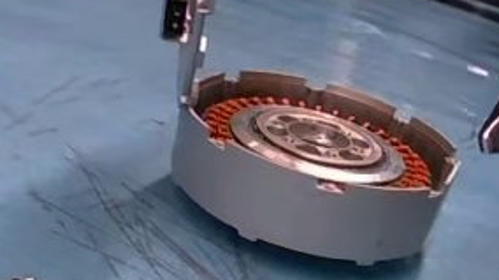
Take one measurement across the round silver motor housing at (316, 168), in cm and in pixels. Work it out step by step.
True size ~ 8.4 cm
Endpoints: (177, 137), (444, 197)
Size in the image = sqrt((444 - 177)**2 + (197 - 137)**2) = 274 px
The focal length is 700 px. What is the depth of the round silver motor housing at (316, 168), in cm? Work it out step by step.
Depth = focal length * true size / size in the image = 700 * 8.4 / 274 = 21.5 cm
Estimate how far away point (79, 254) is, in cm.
19.2
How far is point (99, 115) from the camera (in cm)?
28.3
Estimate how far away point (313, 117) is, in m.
0.25
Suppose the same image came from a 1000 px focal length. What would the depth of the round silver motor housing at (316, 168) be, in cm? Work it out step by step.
Depth = focal length * true size / size in the image = 1000 * 8.4 / 274 = 30.7 cm
